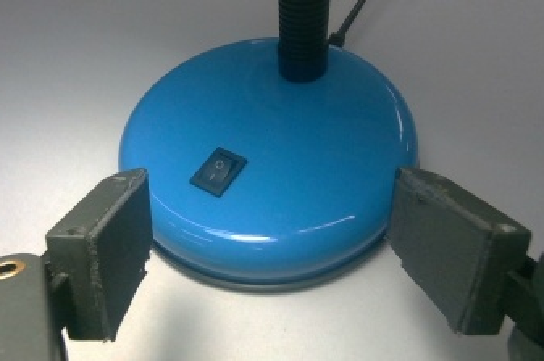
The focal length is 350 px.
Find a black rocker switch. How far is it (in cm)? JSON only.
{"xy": [218, 173], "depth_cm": 14.5}
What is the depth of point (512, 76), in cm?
19.4
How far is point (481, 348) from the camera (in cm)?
12.1
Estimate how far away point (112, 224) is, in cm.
7.5
